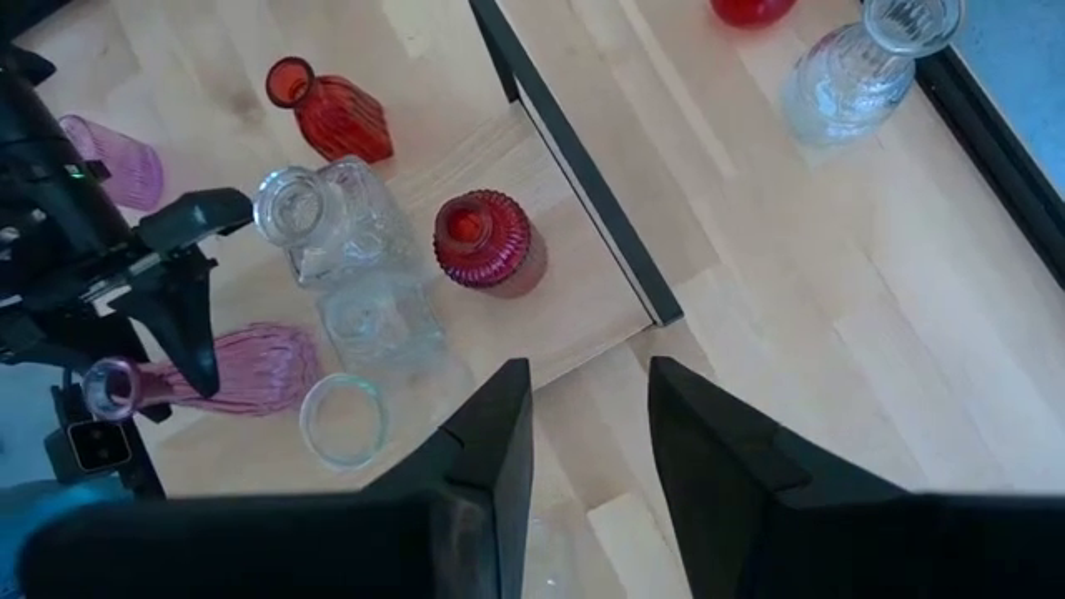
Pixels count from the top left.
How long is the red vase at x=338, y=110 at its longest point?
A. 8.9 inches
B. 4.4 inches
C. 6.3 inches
B. 4.4 inches
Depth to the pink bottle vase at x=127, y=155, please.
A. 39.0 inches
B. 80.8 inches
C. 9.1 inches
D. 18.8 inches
D. 18.8 inches
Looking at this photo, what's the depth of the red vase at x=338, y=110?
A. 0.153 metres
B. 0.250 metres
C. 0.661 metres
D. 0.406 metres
D. 0.406 metres
